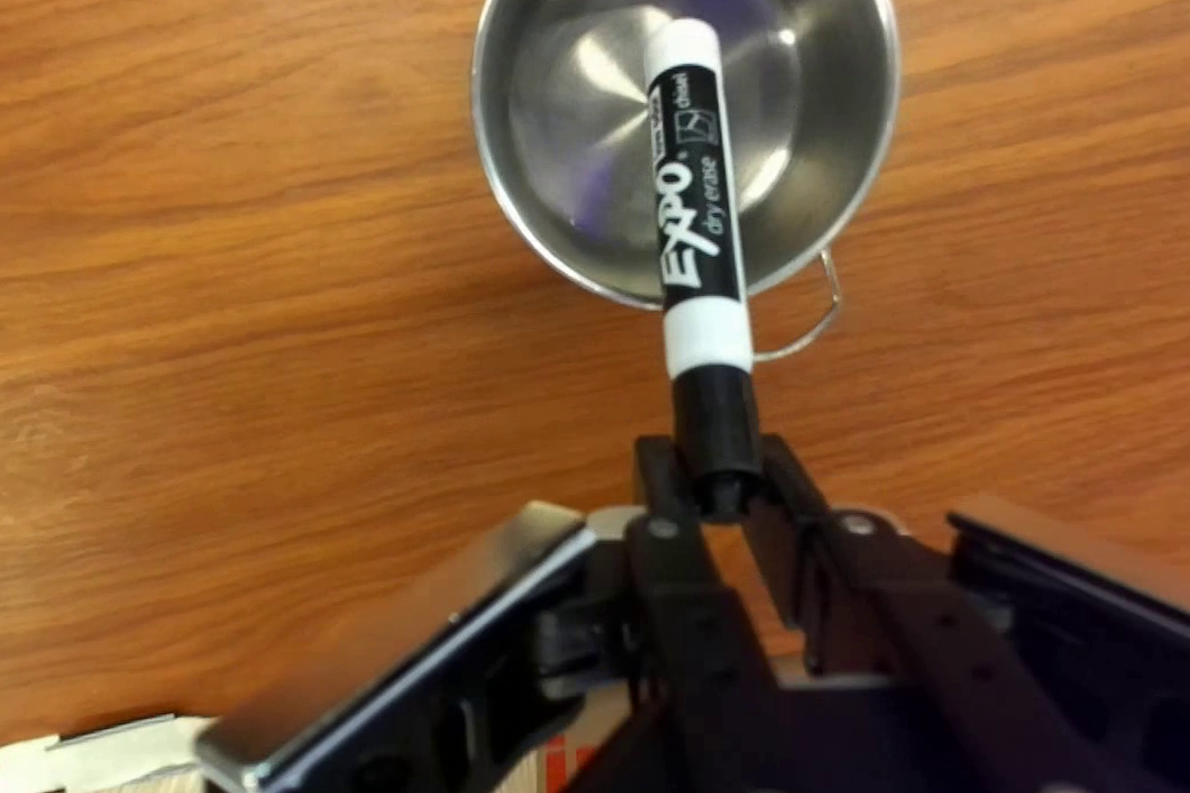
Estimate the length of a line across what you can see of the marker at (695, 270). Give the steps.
True size: about 1.7 cm
Edge pixels: (659, 274), (742, 265)
Size in the image = sqrt((742 - 659)^2 + (274 - 265)^2) = 83 px
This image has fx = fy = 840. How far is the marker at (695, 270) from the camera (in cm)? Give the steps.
Depth = focal length * true size / size in the image = 840 * 1.7 / 83 = 17.2 cm
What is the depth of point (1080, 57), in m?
0.251
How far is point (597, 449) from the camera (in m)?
0.291
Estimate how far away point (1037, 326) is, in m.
0.280
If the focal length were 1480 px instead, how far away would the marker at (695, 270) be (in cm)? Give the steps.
Depth = focal length * true size / size in the image = 1480 * 1.7 / 83 = 30.3 cm
